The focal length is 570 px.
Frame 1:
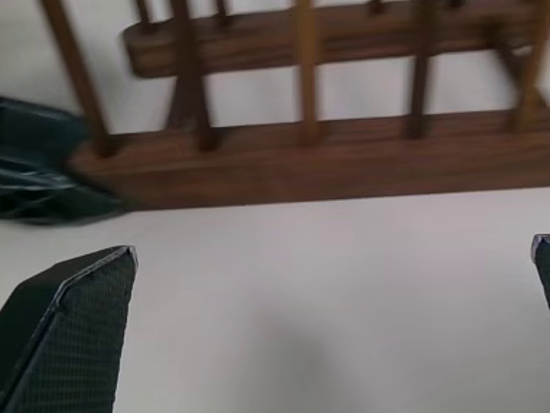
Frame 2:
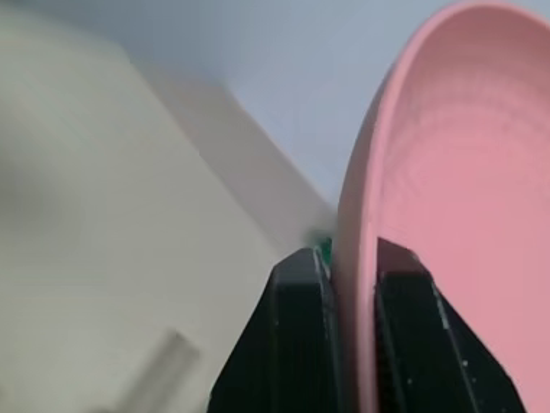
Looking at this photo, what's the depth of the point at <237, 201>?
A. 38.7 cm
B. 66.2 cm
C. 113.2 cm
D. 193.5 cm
B. 66.2 cm
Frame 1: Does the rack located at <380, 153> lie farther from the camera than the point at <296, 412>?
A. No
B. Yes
B. Yes
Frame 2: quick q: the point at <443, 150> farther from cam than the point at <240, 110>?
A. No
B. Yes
A. No
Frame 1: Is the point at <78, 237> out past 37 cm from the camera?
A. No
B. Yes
A. No
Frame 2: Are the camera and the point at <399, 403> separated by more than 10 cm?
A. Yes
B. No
B. No
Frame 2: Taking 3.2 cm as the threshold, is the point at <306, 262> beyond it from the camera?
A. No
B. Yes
B. Yes
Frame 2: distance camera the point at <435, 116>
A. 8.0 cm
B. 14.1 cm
B. 14.1 cm
